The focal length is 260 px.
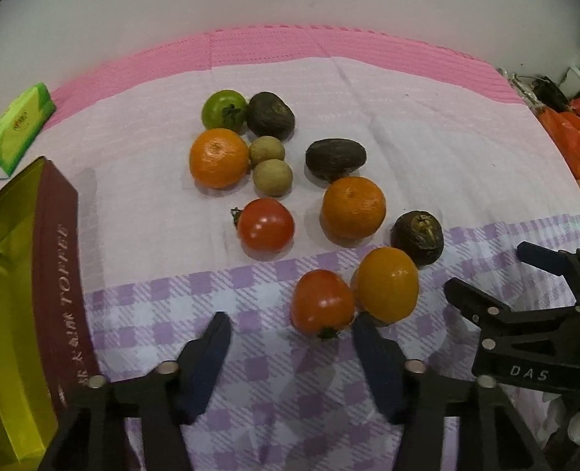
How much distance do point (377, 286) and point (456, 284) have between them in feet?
0.212

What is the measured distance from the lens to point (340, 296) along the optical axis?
4.71 inches

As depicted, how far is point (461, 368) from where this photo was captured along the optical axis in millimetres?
125

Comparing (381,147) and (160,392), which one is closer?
(160,392)

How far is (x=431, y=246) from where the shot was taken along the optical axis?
143 mm

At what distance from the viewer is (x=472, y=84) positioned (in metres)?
0.315

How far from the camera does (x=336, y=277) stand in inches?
5.02

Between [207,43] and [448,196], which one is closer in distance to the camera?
[448,196]

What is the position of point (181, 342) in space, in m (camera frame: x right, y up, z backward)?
(-0.061, -0.059, -0.126)

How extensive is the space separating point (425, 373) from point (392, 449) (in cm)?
9.1

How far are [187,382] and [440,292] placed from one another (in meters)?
0.156

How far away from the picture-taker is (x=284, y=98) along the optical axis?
0.221m

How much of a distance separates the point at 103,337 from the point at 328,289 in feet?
0.466

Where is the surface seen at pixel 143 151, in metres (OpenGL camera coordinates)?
(-0.124, 0.073, -0.185)

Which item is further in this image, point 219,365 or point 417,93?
point 417,93

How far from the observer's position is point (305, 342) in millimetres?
132

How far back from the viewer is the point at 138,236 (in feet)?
0.499
